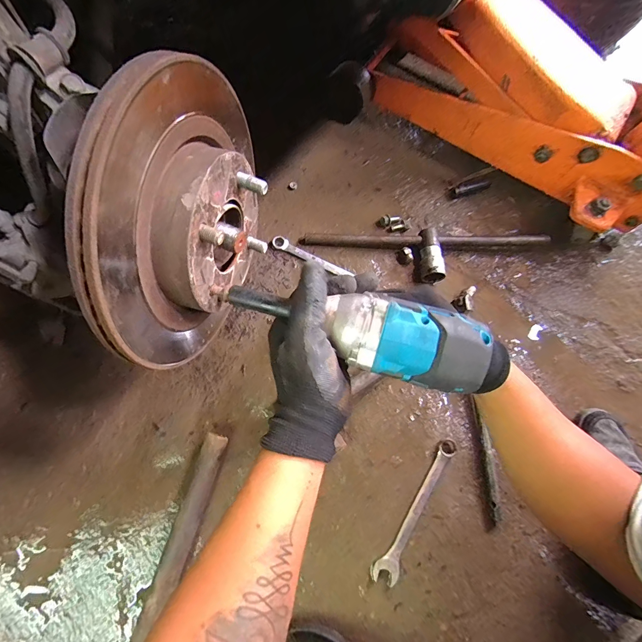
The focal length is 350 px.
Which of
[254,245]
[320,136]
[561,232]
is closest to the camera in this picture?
[254,245]

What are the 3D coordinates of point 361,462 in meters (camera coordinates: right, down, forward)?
(0.063, 0.221, 0.539)

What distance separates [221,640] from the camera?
189mm

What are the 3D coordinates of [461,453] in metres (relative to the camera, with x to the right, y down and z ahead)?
(0.226, 0.212, 0.553)

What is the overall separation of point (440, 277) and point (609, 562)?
425 millimetres

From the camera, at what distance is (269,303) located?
282 mm

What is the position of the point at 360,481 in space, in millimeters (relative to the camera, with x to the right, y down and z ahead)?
(61, 248, 534)

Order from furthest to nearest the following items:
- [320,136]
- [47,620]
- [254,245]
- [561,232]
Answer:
[320,136], [561,232], [47,620], [254,245]

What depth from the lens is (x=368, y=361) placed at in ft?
0.842

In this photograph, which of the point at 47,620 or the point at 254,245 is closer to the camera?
the point at 254,245

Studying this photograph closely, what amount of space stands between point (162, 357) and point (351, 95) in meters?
0.656

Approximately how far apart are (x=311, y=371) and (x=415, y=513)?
404 millimetres

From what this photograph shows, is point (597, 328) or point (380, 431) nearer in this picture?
point (380, 431)

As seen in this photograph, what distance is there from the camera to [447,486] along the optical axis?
1.763 ft

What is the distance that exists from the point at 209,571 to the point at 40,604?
467 mm

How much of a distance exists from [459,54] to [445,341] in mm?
599

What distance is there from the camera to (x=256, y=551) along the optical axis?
0.706ft

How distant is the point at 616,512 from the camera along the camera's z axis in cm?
30.0

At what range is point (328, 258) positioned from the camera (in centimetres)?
64.7

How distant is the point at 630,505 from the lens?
0.975 ft

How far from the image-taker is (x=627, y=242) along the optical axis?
0.670 meters

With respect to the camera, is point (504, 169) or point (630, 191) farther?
point (504, 169)

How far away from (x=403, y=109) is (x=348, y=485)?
2.335ft
